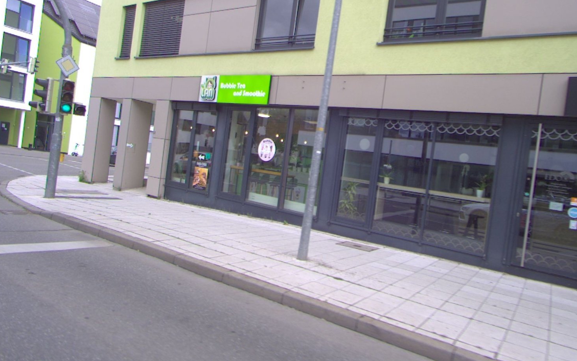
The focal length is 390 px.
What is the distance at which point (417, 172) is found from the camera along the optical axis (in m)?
13.0

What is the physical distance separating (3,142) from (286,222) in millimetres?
38067

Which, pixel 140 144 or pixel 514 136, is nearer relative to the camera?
pixel 514 136

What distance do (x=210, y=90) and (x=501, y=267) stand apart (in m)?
8.86

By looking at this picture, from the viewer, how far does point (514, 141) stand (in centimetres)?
707

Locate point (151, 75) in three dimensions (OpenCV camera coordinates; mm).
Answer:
(-4631, -3438, 13657)

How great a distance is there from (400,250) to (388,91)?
3.40 meters

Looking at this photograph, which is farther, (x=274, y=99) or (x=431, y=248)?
(x=274, y=99)

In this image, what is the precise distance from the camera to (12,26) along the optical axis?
3466 centimetres

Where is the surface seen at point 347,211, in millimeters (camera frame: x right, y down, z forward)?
(1454, 730, 9385)

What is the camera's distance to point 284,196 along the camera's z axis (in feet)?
34.0

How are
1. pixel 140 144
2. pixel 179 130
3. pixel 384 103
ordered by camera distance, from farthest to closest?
1. pixel 140 144
2. pixel 179 130
3. pixel 384 103

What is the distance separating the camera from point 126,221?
8.03 meters

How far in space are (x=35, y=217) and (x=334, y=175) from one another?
6315 millimetres

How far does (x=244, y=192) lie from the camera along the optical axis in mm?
11216

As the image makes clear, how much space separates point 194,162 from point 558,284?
1017cm

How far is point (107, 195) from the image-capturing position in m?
12.8

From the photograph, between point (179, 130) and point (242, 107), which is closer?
point (242, 107)

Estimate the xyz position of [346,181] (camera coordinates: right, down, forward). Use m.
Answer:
(1.57, 0.04, 10.29)

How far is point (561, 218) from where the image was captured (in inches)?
329

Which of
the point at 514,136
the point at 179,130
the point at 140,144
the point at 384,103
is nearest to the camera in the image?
the point at 514,136

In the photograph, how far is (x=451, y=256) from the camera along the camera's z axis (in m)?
7.73

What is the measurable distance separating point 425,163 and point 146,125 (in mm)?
10223
